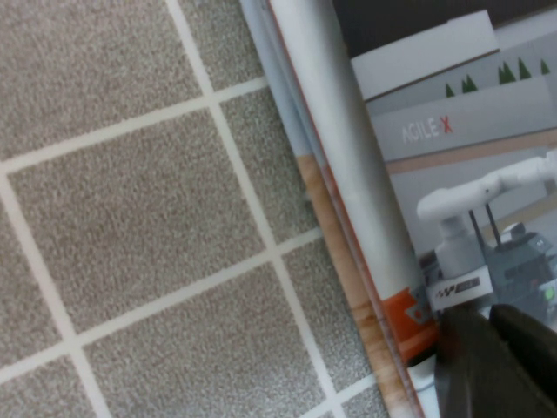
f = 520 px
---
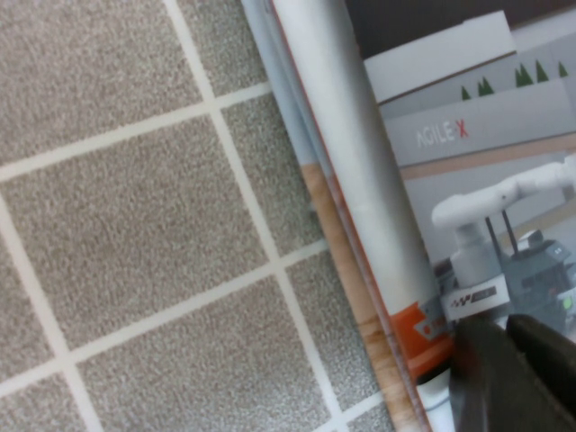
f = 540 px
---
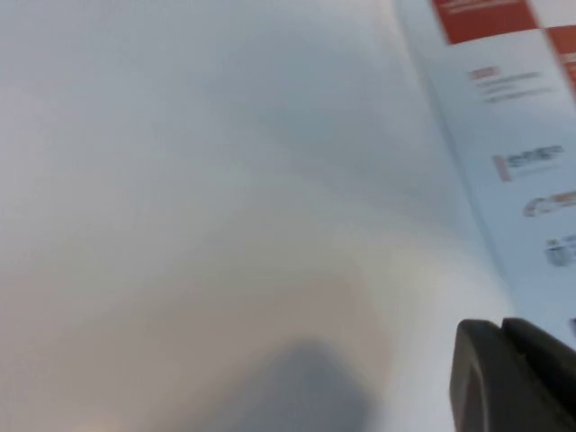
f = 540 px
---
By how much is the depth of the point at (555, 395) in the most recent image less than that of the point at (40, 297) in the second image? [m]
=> 0.029
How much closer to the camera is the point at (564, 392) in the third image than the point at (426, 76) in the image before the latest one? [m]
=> 0.045
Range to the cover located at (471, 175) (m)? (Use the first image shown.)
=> 0.130
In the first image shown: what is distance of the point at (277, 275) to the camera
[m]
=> 0.130
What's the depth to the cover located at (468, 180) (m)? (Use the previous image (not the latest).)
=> 0.129
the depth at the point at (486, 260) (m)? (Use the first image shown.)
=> 0.131
